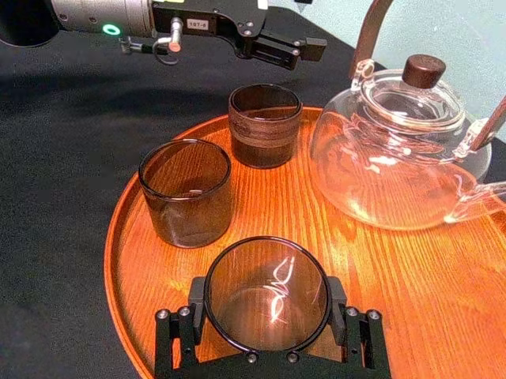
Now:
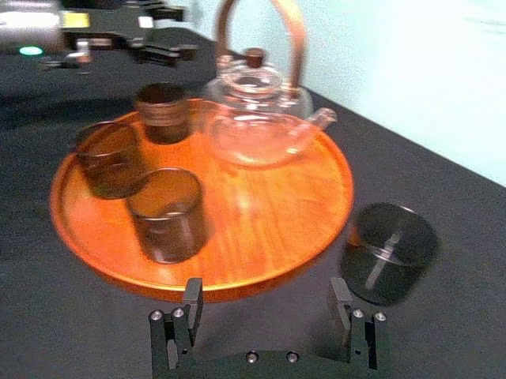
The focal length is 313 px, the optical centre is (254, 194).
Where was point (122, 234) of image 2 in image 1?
hidden
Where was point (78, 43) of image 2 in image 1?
[172, 25]
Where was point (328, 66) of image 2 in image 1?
[490, 81]
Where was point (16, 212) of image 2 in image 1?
[66, 241]
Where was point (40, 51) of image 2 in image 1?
[123, 30]
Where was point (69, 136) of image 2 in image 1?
[142, 138]
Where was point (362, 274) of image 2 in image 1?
out of view
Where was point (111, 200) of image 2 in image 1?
[178, 249]
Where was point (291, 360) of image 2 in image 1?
on the gripper
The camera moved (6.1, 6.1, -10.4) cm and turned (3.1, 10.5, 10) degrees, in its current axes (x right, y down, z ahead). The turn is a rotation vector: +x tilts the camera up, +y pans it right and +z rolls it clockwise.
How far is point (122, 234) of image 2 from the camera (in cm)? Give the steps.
Same point in image 1: hidden, so can't triangulate
Depth by eye ≈ 29.9 cm
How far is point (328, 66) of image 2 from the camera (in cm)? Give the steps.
Same point in image 1: (490, 81)
Lens distortion: small
Without the rotation = (490, 81) rotated by (-3.1, -10.5, -10) degrees = (389, 80)
Disparity in x = 389 - 328 = 61 px
Pixels from centre = 389 - 254 = 135 px
Depth = (focal length · move right - pixels from centre · move ahead) / disparity = (313 · 6.1 - 135 · (-10.4)) / 61 = (1909.3 - (-1404)) / 61 = 3313.3 / 61 = 54.3 cm
